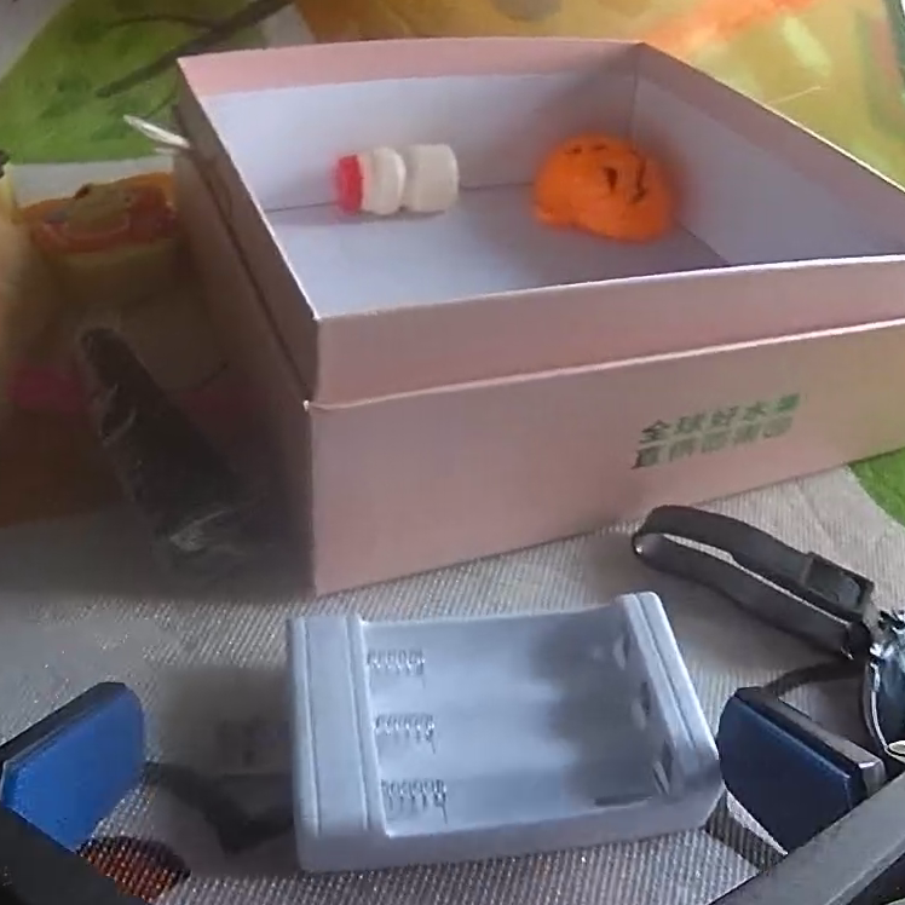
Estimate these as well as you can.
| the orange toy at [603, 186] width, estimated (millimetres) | 55 |
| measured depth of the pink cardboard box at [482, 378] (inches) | 6.8 |
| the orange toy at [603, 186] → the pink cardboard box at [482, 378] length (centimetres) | 19.3 |
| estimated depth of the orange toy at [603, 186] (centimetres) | 33.1 |
